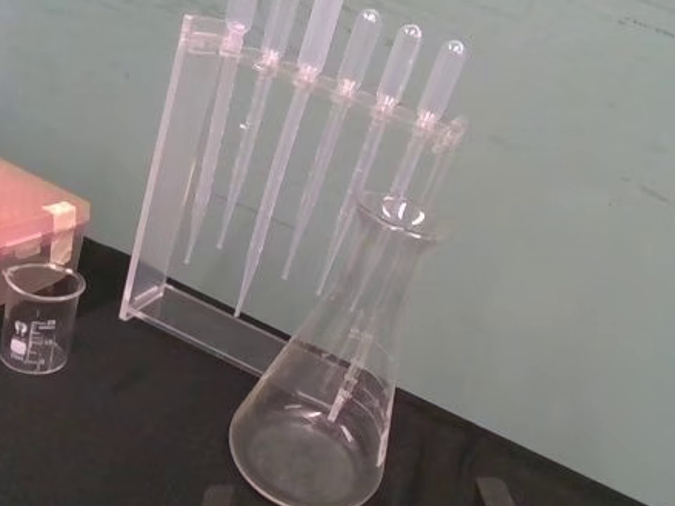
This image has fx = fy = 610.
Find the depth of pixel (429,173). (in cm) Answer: Pixel (429,173) sits about 33.4cm away.
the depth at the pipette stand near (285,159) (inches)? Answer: The pipette stand near (285,159) sits about 13.9in away.
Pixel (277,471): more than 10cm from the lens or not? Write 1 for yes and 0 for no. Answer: 1
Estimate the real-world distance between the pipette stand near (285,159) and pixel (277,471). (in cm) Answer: Approximately 17.3cm.
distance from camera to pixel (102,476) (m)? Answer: Depth: 0.271m.
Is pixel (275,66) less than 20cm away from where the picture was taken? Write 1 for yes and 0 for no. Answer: 0
